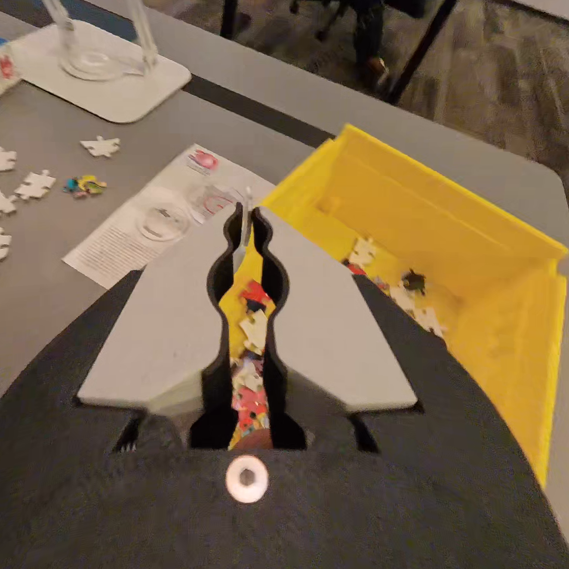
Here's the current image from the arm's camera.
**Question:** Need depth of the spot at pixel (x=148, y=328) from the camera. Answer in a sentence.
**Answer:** That's 0.077 meters.

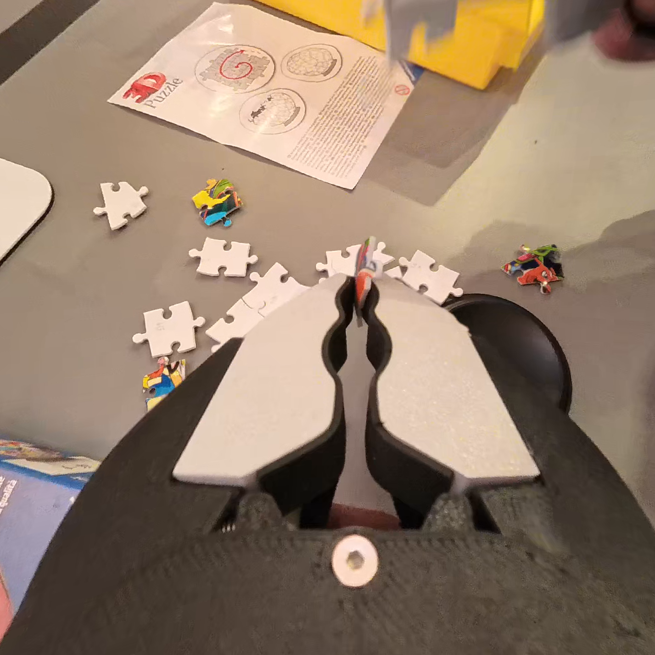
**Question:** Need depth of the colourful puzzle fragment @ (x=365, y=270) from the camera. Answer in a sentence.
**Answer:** That's 0.122 meters.

